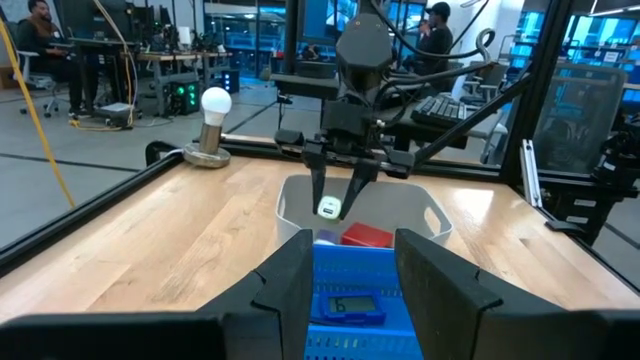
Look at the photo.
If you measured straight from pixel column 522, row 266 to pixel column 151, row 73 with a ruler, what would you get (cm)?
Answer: approx. 494.4 centimeters
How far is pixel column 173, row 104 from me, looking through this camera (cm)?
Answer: approx. 454.3 centimeters
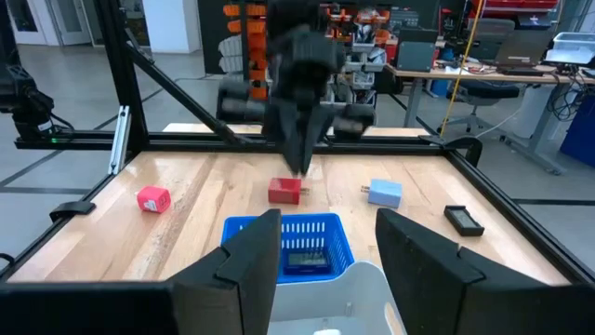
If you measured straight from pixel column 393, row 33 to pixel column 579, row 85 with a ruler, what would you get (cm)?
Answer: approx. 141.0 centimeters
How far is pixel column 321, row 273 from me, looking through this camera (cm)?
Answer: approx. 37.9 centimeters
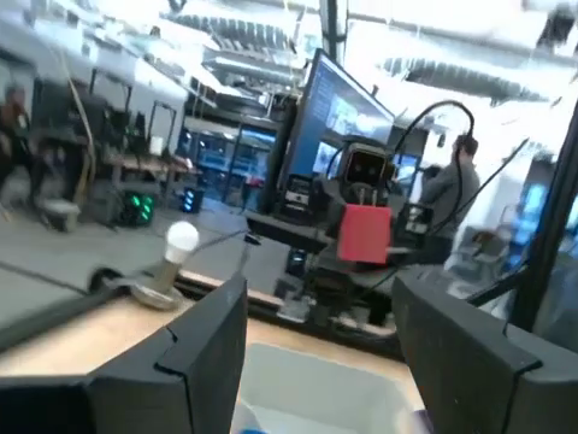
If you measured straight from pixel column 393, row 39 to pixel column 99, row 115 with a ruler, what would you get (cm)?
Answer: approx. 323.1 centimeters
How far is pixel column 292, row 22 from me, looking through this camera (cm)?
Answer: approx. 463.5 centimeters
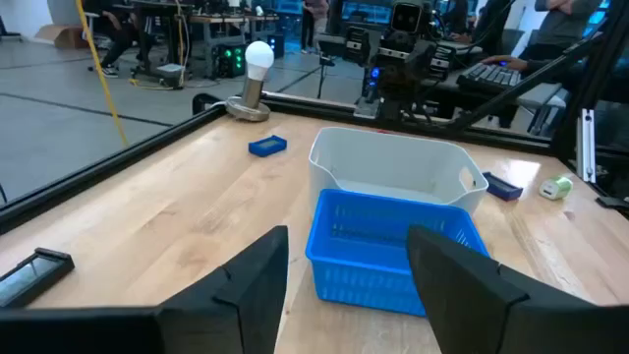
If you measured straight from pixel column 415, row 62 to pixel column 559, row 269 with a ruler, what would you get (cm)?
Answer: approx. 33.9 centimeters
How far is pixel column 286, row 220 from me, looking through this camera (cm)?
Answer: approx. 38.1 centimeters
